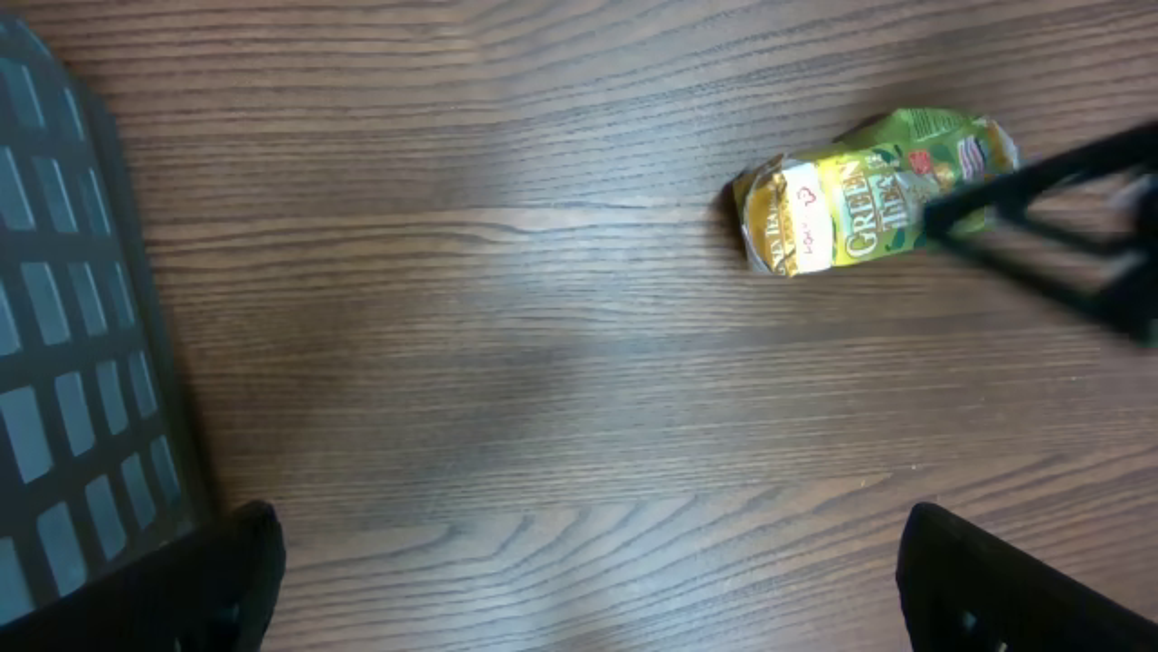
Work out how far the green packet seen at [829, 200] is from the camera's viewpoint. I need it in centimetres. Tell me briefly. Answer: The green packet seen at [829, 200] sits 26.0 centimetres from the camera.
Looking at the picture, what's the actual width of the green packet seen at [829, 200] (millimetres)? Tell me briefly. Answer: The green packet seen at [829, 200] has a width of 62 millimetres.
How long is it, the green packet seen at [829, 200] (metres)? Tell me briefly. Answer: The real-world length of the green packet seen at [829, 200] comes to approximately 0.137 metres.
